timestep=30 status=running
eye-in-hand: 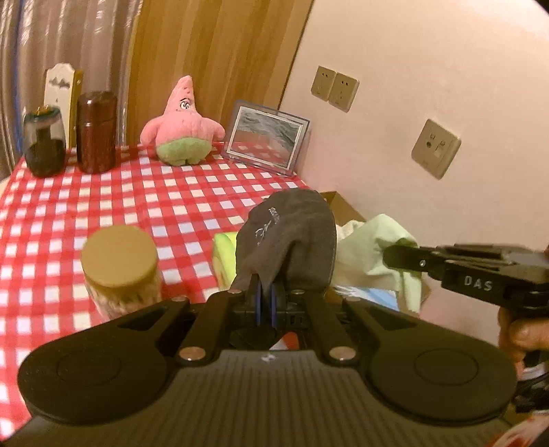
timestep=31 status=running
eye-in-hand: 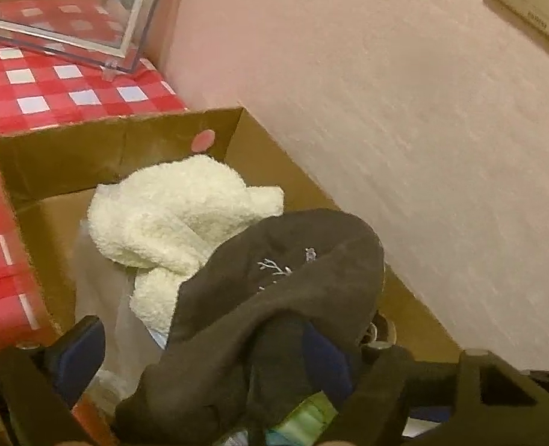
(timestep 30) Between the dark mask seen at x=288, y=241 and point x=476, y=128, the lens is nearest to the dark mask seen at x=288, y=241.
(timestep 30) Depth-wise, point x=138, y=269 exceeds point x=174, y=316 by 6.4 inches.
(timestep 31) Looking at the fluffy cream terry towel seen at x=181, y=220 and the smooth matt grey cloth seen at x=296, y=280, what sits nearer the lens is the smooth matt grey cloth.
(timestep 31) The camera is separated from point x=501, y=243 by 10.2 inches.
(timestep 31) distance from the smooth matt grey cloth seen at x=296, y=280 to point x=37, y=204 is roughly 8.2 inches
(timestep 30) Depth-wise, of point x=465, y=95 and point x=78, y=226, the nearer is point x=465, y=95.
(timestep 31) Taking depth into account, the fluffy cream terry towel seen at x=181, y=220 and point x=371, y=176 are 5.8 inches apart.
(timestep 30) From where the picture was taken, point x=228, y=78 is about 27.5 inches away.
